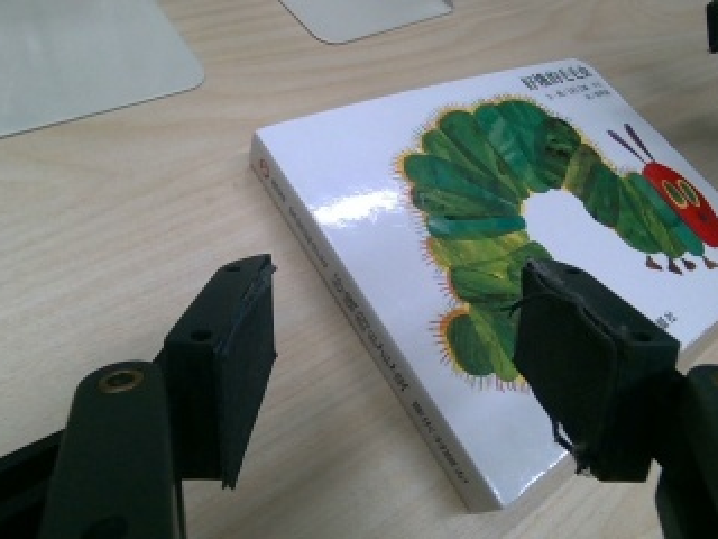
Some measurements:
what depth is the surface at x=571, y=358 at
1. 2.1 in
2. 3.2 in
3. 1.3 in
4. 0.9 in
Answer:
2
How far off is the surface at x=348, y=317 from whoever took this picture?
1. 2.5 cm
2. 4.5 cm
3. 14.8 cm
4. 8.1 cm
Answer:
3
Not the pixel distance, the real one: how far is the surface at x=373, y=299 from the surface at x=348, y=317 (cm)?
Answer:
1.4 cm
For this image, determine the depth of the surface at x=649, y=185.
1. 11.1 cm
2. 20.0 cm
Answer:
2
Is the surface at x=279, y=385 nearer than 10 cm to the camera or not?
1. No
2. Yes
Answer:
1
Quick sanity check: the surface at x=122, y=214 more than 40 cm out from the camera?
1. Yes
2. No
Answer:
2
